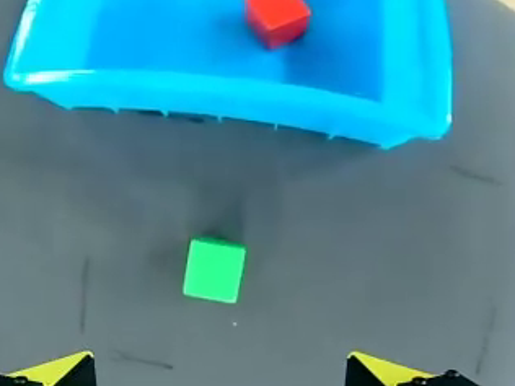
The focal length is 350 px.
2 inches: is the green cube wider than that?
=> No.
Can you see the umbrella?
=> No.
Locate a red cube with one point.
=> [279, 15]
